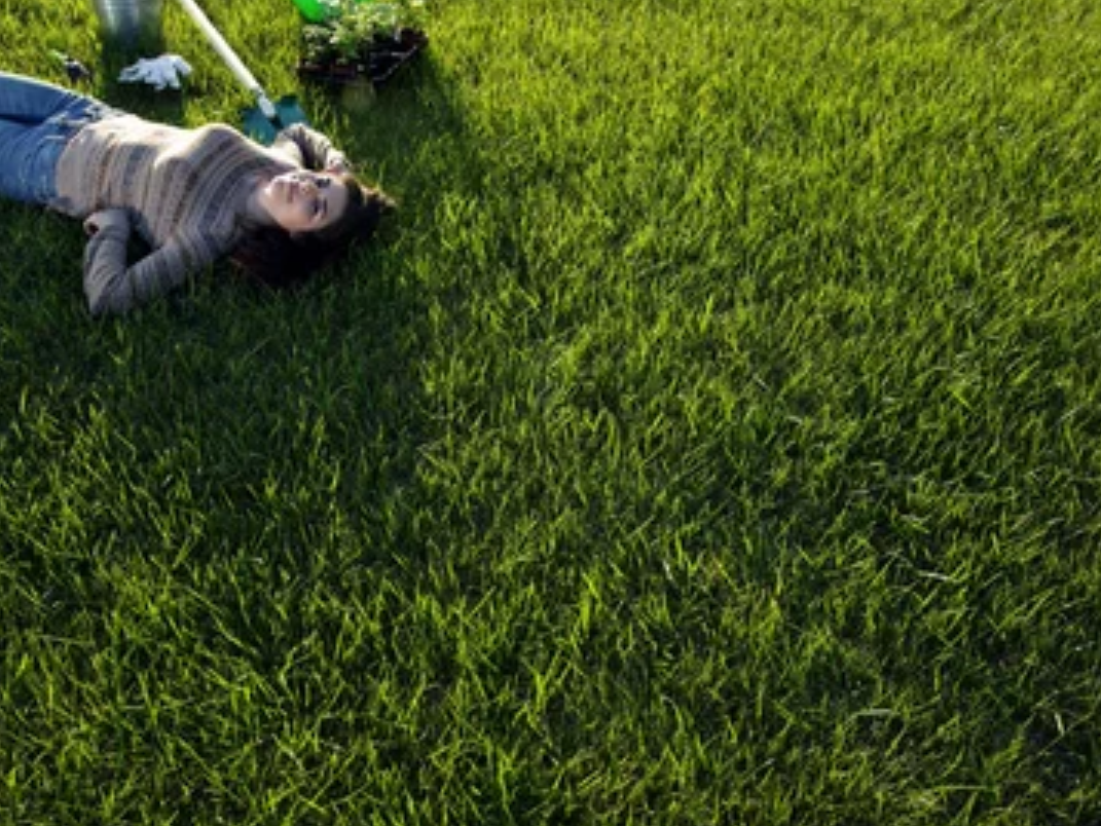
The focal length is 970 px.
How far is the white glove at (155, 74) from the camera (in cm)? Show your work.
Edge pixels: (119, 74), (192, 70)
Actual span ≈ 25.5 cm
Span in pixels = √((192 - 119)² + (74 - 70)²) = 73 px
Depth = focal length × actual span / span in pixels = 970 × 25.5 / 73 = 338.8 cm
